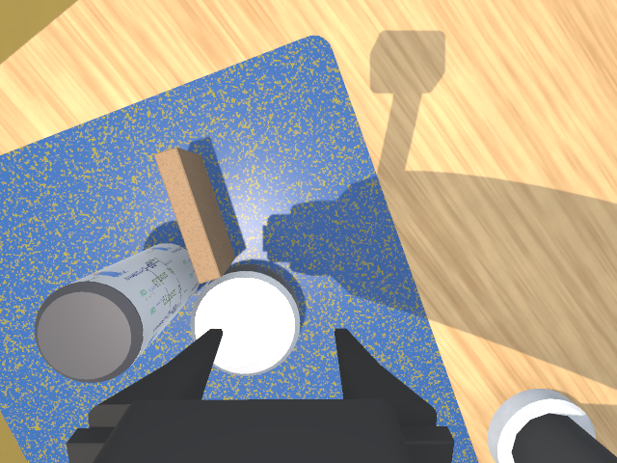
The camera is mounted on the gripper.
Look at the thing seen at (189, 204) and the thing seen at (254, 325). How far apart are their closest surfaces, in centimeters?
approximately 0.6 centimetres
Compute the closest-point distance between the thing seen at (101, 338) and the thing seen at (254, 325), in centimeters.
approximately 0.5 centimetres
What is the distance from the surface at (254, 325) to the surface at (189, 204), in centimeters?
approximately 10.7 centimetres
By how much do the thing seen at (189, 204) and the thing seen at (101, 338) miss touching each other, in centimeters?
approximately 1.5 centimetres
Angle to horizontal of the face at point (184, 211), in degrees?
approximately 0 degrees
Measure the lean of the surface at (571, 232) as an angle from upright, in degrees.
approximately 90 degrees
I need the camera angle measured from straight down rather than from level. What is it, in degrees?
approximately 7 degrees
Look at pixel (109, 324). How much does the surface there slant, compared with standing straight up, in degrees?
approximately 90 degrees
